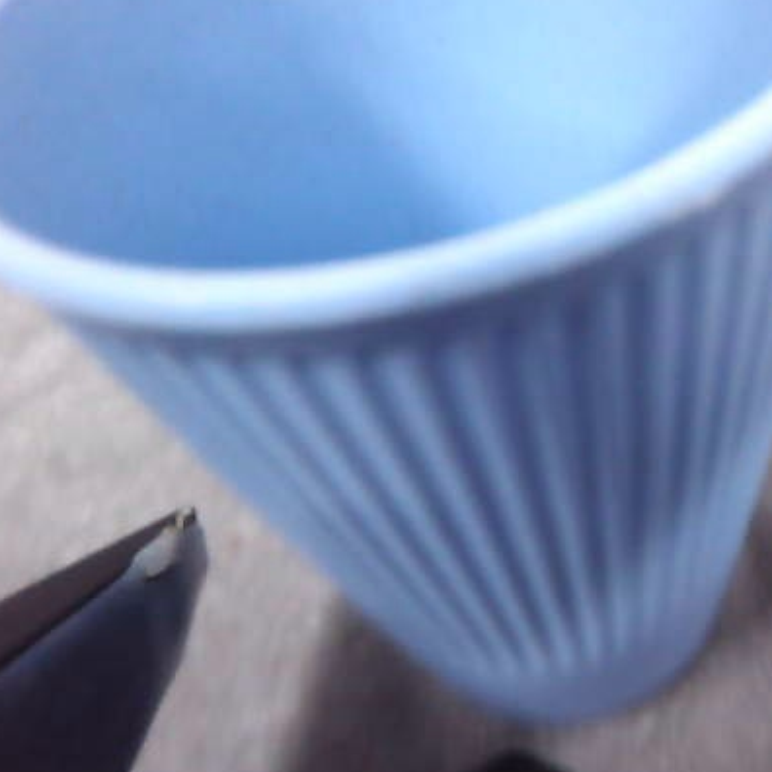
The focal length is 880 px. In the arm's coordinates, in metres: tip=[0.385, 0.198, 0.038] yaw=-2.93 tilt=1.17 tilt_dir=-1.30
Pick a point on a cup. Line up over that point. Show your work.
Cup: pixel (507, 425)
Going straight down, the gripper lands at: (520, 620)
Gap right in the image ≈ 0.008 m
Gap up in the image ≈ -0.034 m (as if seen from straight overhead; perspective puts the point's pixel above the landing spot)
Image right, in the arm's axes = (cos(yaw), sin(yaw)) = (cos(-2.93), sin(-2.93)) = (-0.978, -0.210)
Image up, in the arm's axes = (-sin(yaw), cos(yaw)) = (0.210, -0.978)
Move = gap right × image right + gap up × image up = 0.008 × (-0.978, -0.210) + (-0.034) × (0.210, -0.978) = (-0.015, 0.032) m
Goal = tip + move = (0.385, 0.198) + (-0.015, 0.032) = (0.370, 0.230) m
Length of the move = √((-0.015)² + 0.032²) = 0.035 m
Lined up before moving (within 0.02 m)? 0.035 ≥ 0.02, so no
